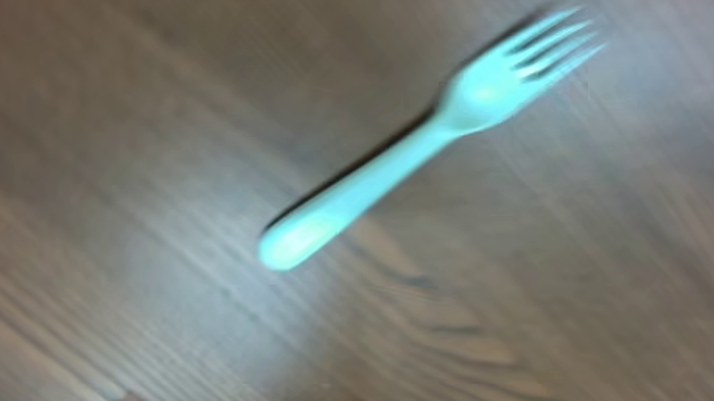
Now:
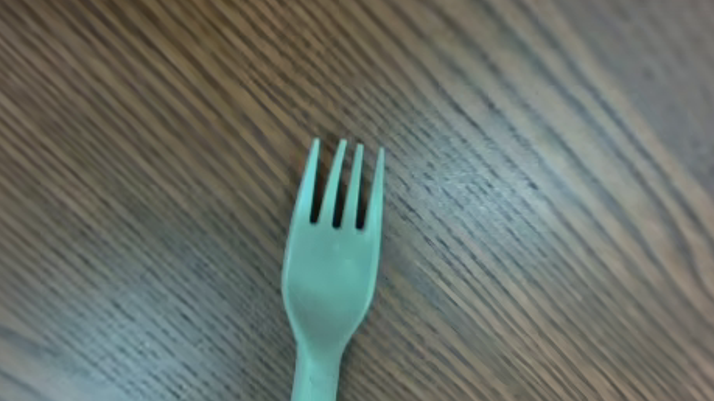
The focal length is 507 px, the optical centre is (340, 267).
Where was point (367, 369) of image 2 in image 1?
[509, 163]
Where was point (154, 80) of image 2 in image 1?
out of view
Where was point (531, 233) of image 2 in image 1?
[652, 60]
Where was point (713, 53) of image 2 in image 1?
out of view
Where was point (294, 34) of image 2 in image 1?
out of view
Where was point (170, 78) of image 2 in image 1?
out of view
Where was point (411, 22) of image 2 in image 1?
out of view
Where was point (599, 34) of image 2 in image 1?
out of view
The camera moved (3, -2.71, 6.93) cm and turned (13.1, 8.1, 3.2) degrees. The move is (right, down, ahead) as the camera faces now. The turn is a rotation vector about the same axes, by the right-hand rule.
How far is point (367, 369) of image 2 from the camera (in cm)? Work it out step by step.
Match in image 1: (509, 163)
Lens distortion: small
With the camera's turn undone = (509, 163) rotated by (-13.1, -8.1, -3.2) degrees = (427, 275)
Disparity in y = 275 - 369 = -94 px
Pixels from centre = 275 - 267 = 8 px
Depth = (focal length · move down - pixels from centre · move ahead) / disparity = (507 · (-2.71) - 8 · 6.93) / (-94) = (-1373.97 - 55.44) / (-94) = -1429.41 / (-94) = 15.2 cm
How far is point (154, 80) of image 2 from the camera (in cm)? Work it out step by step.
Match in image 1: out of view, so can't triangulate
Estimated depth ≈ 12.8 cm
